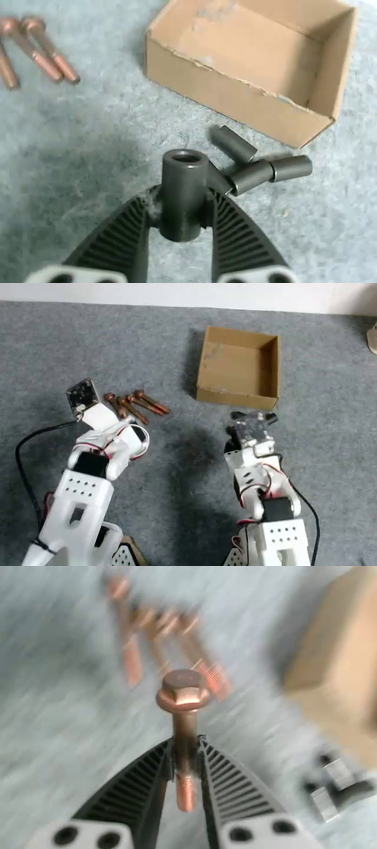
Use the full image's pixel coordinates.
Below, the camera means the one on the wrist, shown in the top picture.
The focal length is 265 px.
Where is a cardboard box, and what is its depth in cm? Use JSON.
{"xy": [236, 100], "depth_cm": 21.1}
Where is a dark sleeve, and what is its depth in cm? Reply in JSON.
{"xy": [183, 177], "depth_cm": 10.0}
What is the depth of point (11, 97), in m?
0.212
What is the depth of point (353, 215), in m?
0.215
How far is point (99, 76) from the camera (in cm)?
23.5
